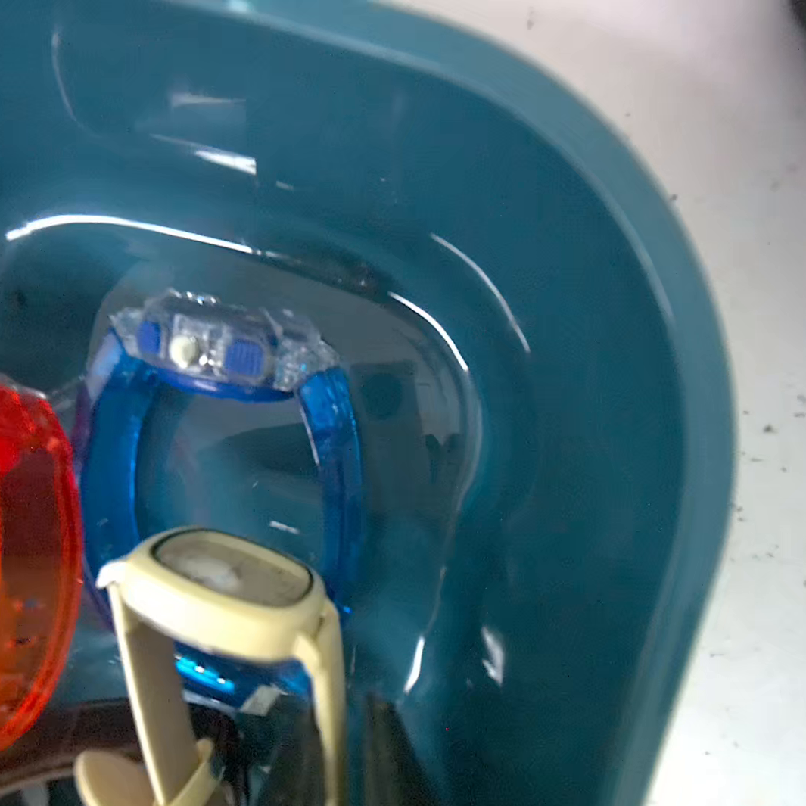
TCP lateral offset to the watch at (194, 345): left: 2.5 cm
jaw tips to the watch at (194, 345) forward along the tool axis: 2.3 cm
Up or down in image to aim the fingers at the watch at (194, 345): up
